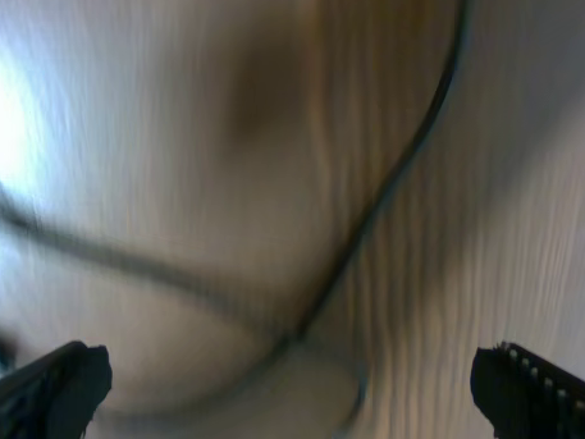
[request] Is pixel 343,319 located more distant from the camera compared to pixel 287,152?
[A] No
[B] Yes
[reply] [B]
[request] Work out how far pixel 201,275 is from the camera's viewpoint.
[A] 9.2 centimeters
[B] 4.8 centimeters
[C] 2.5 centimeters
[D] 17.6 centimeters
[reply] [D]
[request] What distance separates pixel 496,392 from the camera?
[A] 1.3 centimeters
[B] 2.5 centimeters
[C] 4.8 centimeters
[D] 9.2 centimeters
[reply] [D]
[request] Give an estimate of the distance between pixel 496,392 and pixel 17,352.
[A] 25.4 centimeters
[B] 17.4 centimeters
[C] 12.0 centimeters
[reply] [B]
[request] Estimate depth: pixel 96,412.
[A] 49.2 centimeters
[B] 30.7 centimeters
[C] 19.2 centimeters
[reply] [C]
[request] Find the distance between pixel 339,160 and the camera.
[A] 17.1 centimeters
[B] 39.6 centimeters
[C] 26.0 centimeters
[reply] [A]
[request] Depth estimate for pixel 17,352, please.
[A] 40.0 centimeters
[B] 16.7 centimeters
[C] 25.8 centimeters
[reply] [B]
